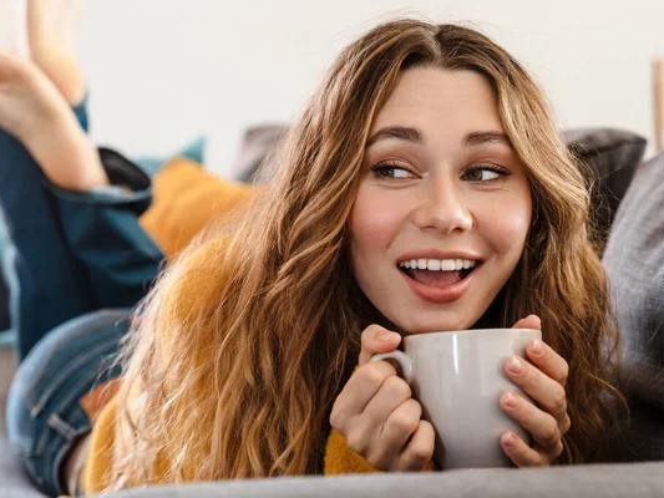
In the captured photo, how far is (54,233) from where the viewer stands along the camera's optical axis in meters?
1.60

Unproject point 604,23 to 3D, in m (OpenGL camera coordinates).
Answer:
(0.91, 0.76, -3.05)

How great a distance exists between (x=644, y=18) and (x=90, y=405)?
2465 millimetres

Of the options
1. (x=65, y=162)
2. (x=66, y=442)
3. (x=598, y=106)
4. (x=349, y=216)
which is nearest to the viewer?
(x=349, y=216)

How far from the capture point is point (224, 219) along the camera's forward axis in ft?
3.67

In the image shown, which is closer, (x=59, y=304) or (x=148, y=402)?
(x=148, y=402)

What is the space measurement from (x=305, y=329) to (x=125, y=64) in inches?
95.1

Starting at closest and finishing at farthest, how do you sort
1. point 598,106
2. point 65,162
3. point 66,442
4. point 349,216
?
point 349,216, point 66,442, point 65,162, point 598,106

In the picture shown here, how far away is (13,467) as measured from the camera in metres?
1.30

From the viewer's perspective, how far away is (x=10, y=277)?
198cm

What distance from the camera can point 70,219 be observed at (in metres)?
1.59

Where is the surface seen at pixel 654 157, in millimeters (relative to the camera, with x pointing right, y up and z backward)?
(412, 117, -1162)

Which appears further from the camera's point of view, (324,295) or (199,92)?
(199,92)

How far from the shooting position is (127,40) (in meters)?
3.09

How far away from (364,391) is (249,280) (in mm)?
247

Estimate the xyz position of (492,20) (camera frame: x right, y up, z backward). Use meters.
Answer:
(0.52, 0.74, -2.96)

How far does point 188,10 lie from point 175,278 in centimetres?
227

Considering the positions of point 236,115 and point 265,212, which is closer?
point 265,212

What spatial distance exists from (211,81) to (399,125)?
2.37 metres

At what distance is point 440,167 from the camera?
2.68ft

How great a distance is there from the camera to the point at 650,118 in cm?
307

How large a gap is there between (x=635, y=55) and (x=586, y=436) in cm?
244

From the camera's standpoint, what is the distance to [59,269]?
164 cm
